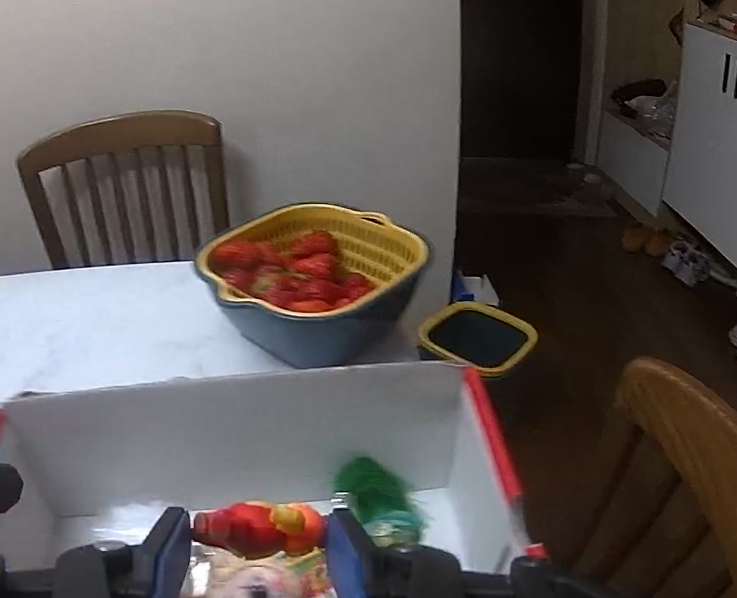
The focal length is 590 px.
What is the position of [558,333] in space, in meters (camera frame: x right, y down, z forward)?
(0.610, 0.095, 1.814)

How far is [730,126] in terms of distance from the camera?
179.8 cm

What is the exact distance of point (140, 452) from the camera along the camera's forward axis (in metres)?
0.326

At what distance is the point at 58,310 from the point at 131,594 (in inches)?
22.26

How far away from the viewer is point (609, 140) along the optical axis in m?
2.729

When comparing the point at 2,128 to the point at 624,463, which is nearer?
the point at 624,463

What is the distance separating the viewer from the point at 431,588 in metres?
0.081

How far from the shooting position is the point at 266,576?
258 millimetres

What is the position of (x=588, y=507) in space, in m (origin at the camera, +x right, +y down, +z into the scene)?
(0.245, 0.213, 0.577)

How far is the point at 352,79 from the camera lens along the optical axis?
1218mm

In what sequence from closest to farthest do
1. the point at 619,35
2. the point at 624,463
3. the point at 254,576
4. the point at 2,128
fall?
the point at 254,576, the point at 624,463, the point at 2,128, the point at 619,35

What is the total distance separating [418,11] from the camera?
45.33 inches

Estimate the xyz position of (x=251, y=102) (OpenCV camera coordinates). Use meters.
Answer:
(-0.238, -0.431, 1.210)

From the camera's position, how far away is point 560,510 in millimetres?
1236

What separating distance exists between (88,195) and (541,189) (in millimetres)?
2089

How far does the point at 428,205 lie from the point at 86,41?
2.825 ft

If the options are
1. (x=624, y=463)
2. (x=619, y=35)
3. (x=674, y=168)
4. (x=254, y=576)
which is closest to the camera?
(x=254, y=576)

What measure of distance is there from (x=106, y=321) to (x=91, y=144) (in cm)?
73.9

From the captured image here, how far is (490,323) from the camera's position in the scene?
136.8 cm

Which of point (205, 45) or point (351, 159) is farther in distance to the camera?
point (351, 159)

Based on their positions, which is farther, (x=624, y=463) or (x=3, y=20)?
(x=3, y=20)

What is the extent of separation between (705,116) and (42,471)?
237.6 cm

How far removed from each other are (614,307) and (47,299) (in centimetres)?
184.2
